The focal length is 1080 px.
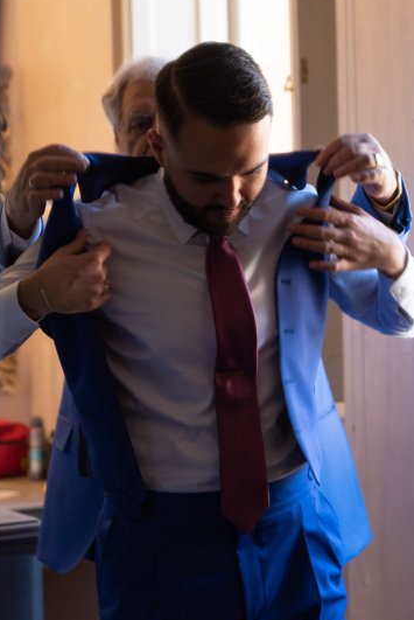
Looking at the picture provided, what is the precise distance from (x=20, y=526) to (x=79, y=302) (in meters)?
1.36

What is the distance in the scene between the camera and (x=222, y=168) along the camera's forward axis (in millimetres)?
1587

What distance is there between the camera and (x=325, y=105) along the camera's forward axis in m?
3.16

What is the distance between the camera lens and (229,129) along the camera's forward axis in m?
1.58

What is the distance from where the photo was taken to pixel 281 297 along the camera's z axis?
1702 mm

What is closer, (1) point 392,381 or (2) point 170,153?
(2) point 170,153

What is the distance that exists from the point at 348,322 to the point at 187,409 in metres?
1.12

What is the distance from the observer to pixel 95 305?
163 centimetres

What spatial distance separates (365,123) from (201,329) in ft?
3.48

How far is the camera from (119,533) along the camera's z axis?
1718mm

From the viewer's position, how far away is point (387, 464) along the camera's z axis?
8.22ft

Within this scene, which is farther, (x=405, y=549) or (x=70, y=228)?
(x=405, y=549)

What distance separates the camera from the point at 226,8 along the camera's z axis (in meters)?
4.26

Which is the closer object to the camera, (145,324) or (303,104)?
(145,324)

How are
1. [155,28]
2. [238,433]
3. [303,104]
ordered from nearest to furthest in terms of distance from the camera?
[238,433], [303,104], [155,28]

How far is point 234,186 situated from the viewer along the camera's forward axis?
62.4 inches

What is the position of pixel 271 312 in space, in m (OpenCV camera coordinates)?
(0.10, 0.00, 1.74)

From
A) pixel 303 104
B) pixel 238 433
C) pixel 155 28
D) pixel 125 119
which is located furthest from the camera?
pixel 155 28

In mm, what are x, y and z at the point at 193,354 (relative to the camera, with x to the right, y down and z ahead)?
(-22, 69, 1681)

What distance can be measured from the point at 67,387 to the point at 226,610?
1.79 ft

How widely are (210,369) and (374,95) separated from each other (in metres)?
1.08

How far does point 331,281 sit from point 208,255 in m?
0.23

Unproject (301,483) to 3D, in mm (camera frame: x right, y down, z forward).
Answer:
(151, 278, 1729)
